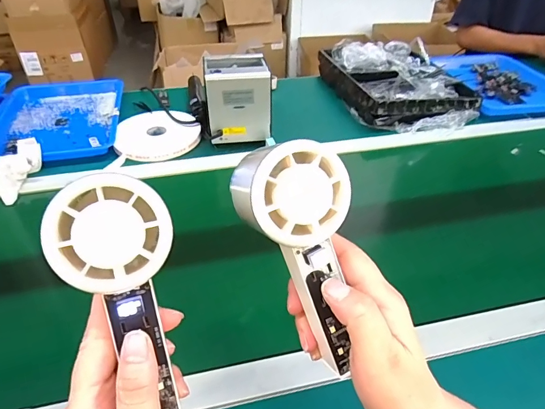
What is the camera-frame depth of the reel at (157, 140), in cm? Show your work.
Opposite edges: (113, 144), (200, 127)
Physical size across the view ~ 18.3 cm
Size in the image = sqrt((200 - 113)**2 + (144 - 127)**2) = 89 px
Focal length ~ 390 px
Distance = focal length * physical size / size in the image = 390 * 18.3 / 89 = 80.2 cm
